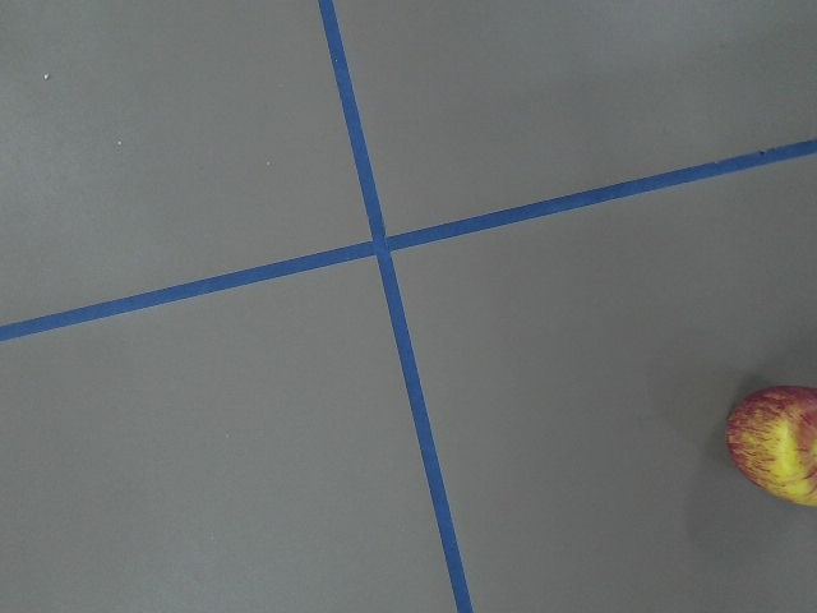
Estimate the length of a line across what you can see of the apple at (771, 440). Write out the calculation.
Actual size: about 6.4 cm
Endpoints: (771, 387), (771, 493)
Apparent size = 493 - 387 = 106 px
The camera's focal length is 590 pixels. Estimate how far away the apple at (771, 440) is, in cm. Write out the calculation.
Depth = focal length * actual size / apparent size = 590 * 6.4 / 106 = 35.6 cm
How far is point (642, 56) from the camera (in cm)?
40.3
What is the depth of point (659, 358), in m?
0.399
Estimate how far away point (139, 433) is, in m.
0.404
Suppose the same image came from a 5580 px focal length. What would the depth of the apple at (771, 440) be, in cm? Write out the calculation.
Depth = focal length * actual size / apparent size = 5580 * 6.4 / 106 = 336.9 cm
